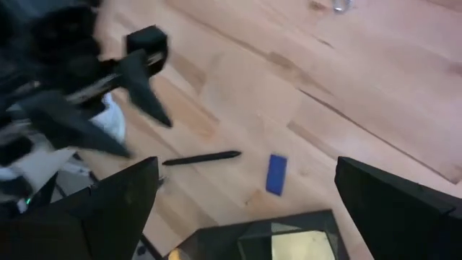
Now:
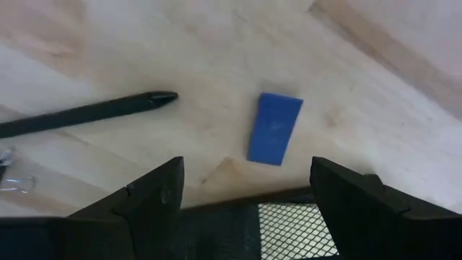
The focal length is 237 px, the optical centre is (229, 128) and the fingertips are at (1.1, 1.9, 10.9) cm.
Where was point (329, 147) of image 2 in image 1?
[303, 188]
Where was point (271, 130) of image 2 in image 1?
[275, 173]
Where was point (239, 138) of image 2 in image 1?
[262, 178]
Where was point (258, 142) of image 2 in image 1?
[270, 180]
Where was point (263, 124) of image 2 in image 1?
[272, 170]
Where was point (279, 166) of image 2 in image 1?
[280, 197]
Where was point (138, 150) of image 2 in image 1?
[220, 179]
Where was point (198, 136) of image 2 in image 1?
[246, 175]
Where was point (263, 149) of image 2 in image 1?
[272, 184]
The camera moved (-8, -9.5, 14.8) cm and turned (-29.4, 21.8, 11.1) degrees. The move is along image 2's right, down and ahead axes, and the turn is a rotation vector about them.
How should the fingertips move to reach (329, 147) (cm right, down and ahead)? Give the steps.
Same point in image 1: (303, 188)
Lens distortion: small
Without the rotation = (303, 188) rotated by (29.4, -21.8, -11.1) degrees = (207, 57)
Disparity in x = 207 - 329 = -122 px
Pixels from centre = 207 - 229 = -22 px
Depth = (focal length × move right - pixels from centre × move ahead) / disparity = (237 × (-8) - (-22) × 14.8) / (-122) = (-1896 - (-325.6)) / (-122) = -1570.4 / (-122) = 12.9 cm
Right of the camera = (x - centre x) × depth / focal length = (329 - 229) × 12.9 / 237 = 5.4 cm
Down from the camera = (y - centre y) × depth / focal length = (147 - 128) × 12.9 / 237 = 1.0 cm
From the fingertips = (right, down, depth) - fingertips = (5.4, 1.0, 12.9) - (1.1, 1.9, 10.9) = (4.3, -0.9, 2.0) cm
Between the fingers? no
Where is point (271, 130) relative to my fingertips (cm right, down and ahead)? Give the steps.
Same point in image 1: (275, 173)
Lens distortion: small
Without the rotation = (275, 173) rotated by (29.4, -21.8, -11.1) degrees = (178, 46)
Disparity in x = 178 - 271 = -93 px
Pixels from centre = 178 - 229 = -51 px
Depth = (focal length × move right - pixels from centre × move ahead) / disparity = (237 × (-8) - (-51) × 14.8) / (-93) = (-1896 - (-754.8)) / (-93) = -1141.2 / (-93) = 12.3 cm
Right of the camera = (x - centre x) × depth / focal length = (271 - 229) × 12.3 / 237 = 2.2 cm
Down from the camera = (y - centre y) × depth / focal length = (130 - 128) × 12.3 / 237 = 0.1 cm
From the fingertips = (right, down, depth) - fingertips = (2.2, 0.1, 12.3) - (1.1, 1.9, 10.9) = (1.1, -1.8, 1.4) cm
Between the fingers? no
